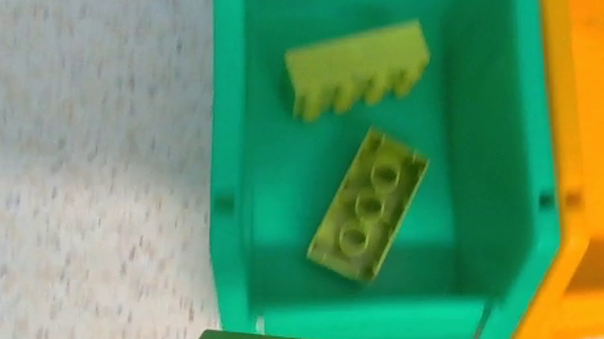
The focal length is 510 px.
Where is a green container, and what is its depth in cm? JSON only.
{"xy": [474, 247], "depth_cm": 23.1}
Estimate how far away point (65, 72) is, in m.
0.24
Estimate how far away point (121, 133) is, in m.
0.24
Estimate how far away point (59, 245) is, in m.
0.23
